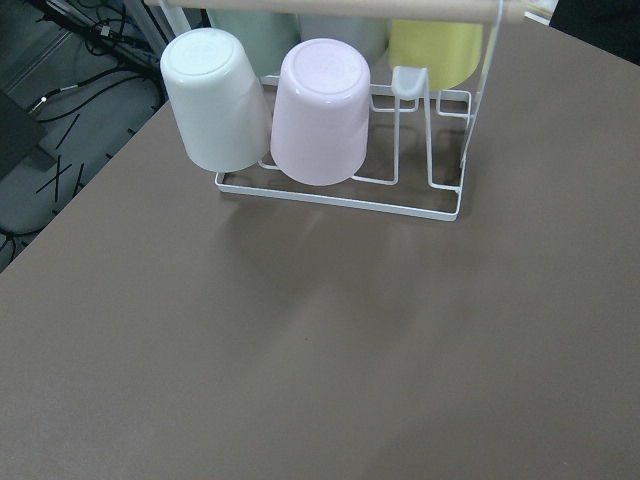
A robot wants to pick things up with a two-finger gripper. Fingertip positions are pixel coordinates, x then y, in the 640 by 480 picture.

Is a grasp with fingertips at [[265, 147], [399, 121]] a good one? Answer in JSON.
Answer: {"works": false, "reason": "slips"}

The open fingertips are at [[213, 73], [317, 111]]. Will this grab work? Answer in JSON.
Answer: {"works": false, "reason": "finger_hits_object"}

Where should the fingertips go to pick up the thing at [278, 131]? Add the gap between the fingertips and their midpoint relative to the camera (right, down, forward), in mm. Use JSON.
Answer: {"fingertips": [[259, 114], [389, 85]], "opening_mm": 90, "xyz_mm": [3, -96, 315]}

